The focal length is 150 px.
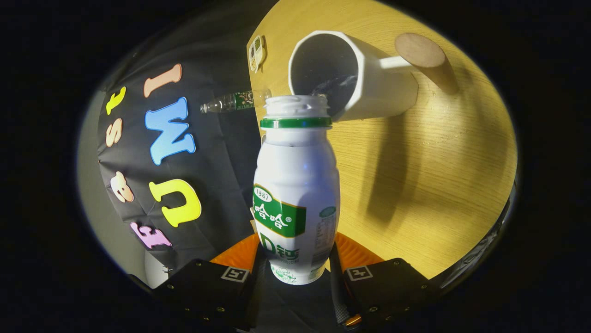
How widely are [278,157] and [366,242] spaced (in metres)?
0.23

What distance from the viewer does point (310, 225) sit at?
7.9 cm

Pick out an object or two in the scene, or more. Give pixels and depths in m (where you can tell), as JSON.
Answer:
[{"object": "wooden table", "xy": [438, 162]}, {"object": "round wooden coaster", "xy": [419, 50]}, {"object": "white bottle", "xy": [295, 185], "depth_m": 0.072}, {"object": "white cup", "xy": [355, 70]}, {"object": "clear plastic bottle", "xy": [231, 102]}]

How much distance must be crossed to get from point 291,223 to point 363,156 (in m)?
0.14

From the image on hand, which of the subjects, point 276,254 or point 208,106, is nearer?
point 276,254

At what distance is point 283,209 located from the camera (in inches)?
2.92

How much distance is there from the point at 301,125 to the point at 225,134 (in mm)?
725

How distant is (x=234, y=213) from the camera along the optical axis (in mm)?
745

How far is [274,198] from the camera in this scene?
0.244 ft

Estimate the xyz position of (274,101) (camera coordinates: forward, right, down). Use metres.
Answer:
(0.068, -0.013, -0.041)

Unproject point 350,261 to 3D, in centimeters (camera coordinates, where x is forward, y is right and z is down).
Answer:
(8.4, 3.5, 7.0)

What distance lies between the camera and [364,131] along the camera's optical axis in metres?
0.17

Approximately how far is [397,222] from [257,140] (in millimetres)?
717

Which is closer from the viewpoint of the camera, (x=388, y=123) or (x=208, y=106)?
(x=388, y=123)

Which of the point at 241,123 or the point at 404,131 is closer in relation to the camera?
the point at 404,131

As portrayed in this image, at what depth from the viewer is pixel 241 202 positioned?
751mm

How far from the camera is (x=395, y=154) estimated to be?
13.4cm

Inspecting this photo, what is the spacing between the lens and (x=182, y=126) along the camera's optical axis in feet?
1.83
